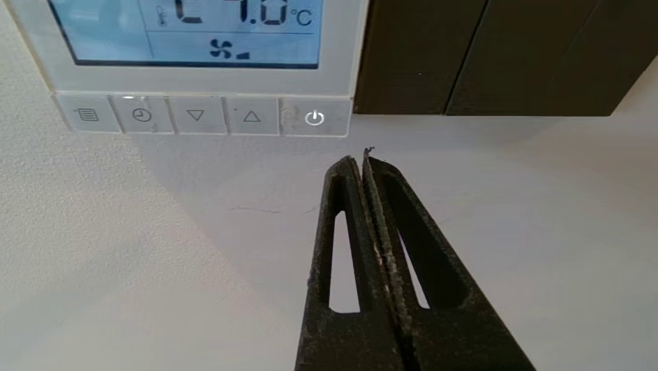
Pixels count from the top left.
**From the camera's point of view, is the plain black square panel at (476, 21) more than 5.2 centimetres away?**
yes

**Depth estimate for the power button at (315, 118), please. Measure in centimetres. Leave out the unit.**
13.2

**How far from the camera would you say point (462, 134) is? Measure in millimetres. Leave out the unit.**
167

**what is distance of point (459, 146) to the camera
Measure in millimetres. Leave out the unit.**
172

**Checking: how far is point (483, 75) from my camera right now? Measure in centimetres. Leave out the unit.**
13.1

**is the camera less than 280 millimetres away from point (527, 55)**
yes

